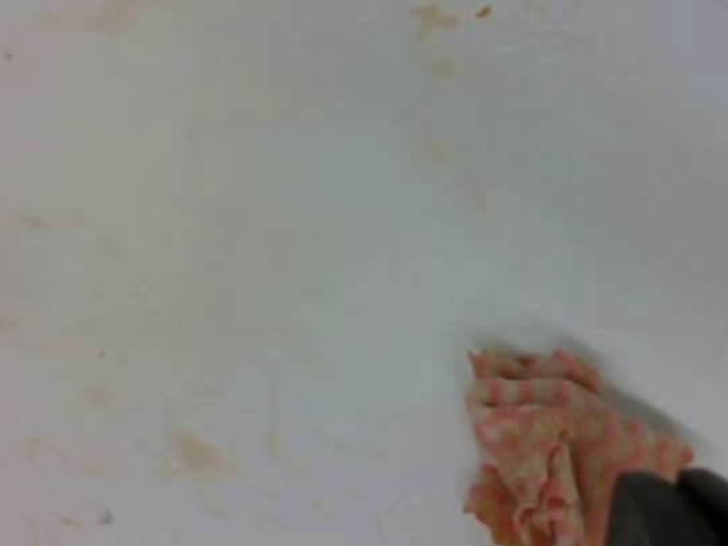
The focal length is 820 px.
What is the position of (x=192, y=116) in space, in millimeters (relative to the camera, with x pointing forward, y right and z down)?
(450, -93, -85)

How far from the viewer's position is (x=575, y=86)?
0.506 meters

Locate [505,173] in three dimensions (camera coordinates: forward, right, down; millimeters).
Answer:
(474, 80, -56)

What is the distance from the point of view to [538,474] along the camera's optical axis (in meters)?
0.361

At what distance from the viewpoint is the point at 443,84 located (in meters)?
0.503

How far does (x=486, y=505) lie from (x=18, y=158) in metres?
0.292

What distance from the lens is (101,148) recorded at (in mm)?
435

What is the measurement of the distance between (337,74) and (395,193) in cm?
9.0

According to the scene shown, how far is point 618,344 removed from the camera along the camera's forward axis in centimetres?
42.0

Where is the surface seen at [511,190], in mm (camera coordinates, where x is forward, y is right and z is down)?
(468, 82, -45)

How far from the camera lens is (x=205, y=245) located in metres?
0.415

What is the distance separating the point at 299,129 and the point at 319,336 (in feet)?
0.404

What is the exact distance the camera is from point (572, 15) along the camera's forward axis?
1.752 feet

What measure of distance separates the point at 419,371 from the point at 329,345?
0.147 ft

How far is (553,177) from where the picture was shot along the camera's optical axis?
47.3 centimetres

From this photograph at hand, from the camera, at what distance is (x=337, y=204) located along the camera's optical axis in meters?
0.435

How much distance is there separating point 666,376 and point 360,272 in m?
0.158

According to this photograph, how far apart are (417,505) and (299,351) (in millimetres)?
91
